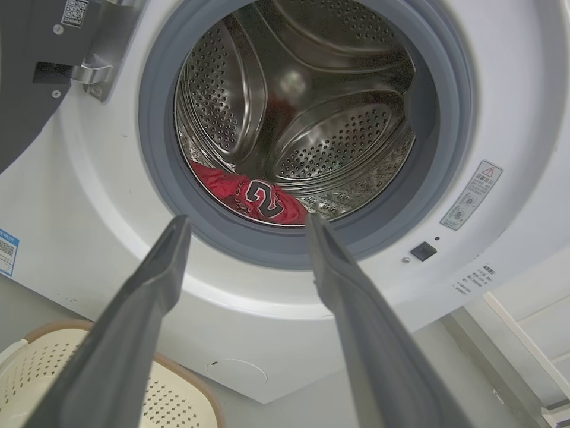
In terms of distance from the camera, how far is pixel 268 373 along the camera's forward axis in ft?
1.757

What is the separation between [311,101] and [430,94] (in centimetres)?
39.0

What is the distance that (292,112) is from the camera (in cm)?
67.4

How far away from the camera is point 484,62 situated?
26.5 cm

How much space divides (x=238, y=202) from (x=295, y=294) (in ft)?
0.571

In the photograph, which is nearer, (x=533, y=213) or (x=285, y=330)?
(x=533, y=213)

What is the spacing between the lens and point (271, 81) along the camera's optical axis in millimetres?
634

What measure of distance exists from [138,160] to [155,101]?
77 millimetres

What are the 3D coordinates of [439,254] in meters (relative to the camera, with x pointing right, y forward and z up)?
(0.189, 0.384, -0.049)

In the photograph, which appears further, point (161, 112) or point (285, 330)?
point (285, 330)

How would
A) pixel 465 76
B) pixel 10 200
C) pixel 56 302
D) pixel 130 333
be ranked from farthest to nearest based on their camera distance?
pixel 56 302 → pixel 10 200 → pixel 465 76 → pixel 130 333

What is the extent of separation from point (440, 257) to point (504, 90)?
198mm

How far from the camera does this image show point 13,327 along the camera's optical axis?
1.393 ft

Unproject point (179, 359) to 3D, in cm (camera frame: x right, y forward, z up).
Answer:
(-19.5, 52.9, -26.8)

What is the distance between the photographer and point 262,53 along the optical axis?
599 millimetres

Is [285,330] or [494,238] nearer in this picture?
[494,238]

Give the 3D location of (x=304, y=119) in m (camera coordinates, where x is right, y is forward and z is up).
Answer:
(0.044, 0.684, 0.218)

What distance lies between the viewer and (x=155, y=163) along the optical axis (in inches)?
12.96

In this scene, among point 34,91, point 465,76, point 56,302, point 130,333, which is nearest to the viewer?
point 130,333

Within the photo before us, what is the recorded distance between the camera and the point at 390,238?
37.4 cm

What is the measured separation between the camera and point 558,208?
1.056 feet

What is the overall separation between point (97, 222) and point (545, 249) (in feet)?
1.753

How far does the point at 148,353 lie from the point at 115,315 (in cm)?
1.3
